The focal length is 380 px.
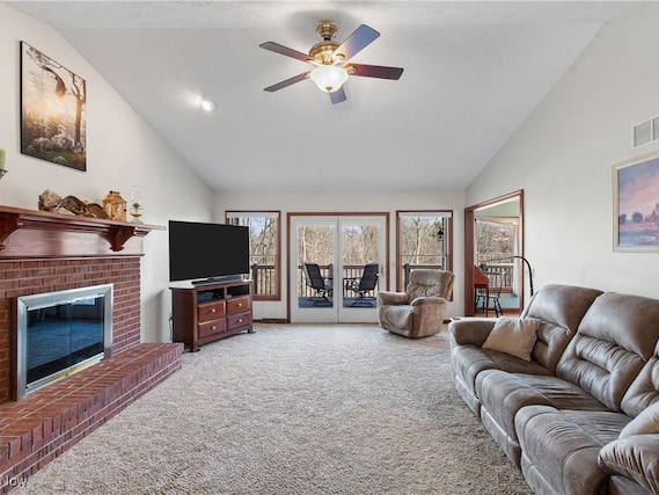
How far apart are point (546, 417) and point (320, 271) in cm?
469

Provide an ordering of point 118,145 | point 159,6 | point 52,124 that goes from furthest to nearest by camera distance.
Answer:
point 118,145
point 52,124
point 159,6

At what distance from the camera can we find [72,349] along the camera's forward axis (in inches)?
124

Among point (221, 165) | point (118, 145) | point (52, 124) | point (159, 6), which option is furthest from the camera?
point (221, 165)

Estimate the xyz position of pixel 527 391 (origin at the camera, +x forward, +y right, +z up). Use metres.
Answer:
(2.20, 1.16, -0.84)

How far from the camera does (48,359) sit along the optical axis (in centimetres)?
290

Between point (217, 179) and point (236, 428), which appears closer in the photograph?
point (236, 428)

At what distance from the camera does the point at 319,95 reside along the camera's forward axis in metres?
3.99

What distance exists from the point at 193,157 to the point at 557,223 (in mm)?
4502

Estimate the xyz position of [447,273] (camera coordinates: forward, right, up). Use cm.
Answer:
(553, 174, -37)

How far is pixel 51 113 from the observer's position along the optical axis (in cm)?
305

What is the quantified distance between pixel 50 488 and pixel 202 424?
905mm

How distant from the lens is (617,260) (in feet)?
9.33

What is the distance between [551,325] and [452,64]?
7.94 feet

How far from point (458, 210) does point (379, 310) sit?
2.17 m

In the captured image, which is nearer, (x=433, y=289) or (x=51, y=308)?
(x=51, y=308)

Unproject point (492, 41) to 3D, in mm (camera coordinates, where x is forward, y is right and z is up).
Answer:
(3151, 1370, 1728)

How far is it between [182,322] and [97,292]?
138 centimetres

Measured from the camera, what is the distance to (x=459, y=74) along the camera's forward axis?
357 cm

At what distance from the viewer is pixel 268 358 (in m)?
4.36

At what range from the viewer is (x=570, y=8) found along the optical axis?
102 inches

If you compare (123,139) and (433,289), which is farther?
(433,289)

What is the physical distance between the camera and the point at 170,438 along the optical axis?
8.38 feet
